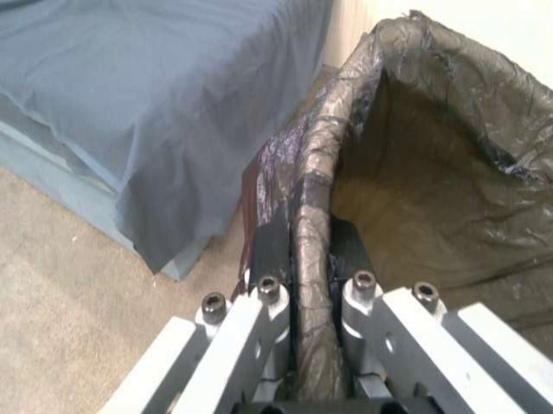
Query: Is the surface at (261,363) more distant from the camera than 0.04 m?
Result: yes
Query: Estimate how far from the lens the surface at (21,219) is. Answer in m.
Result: 0.608 m
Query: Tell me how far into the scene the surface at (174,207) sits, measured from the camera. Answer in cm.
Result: 38.0 cm
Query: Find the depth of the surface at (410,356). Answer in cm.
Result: 7.6 cm
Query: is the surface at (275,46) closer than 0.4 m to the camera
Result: no
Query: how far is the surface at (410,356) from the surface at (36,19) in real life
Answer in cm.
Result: 62.6 cm
